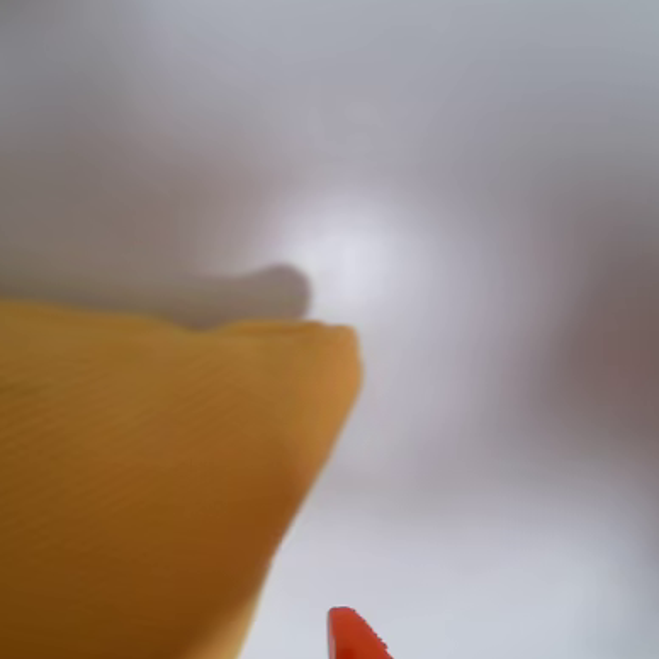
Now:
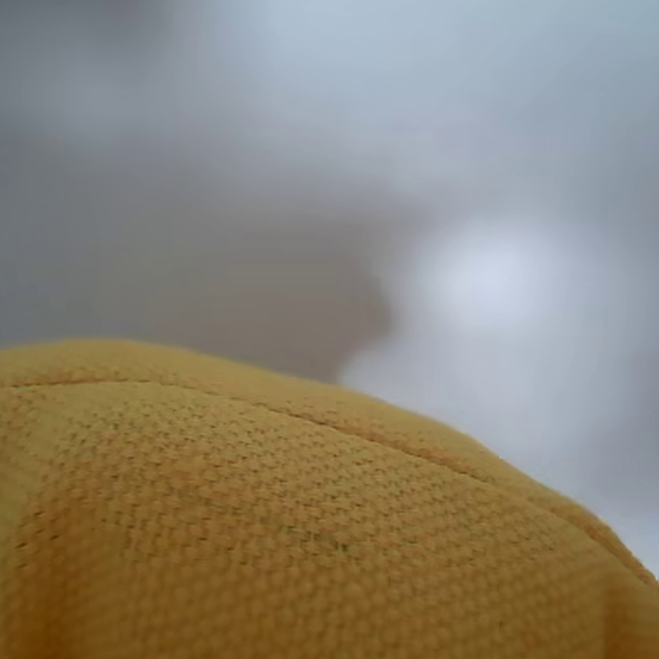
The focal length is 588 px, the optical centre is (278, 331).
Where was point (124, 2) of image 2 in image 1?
out of view
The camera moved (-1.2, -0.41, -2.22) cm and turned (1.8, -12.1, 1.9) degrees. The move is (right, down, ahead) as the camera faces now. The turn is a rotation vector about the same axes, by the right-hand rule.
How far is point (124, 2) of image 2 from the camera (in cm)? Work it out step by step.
Match in image 1: out of view, so can't triangulate
Depth by eye ~ 11.1 cm
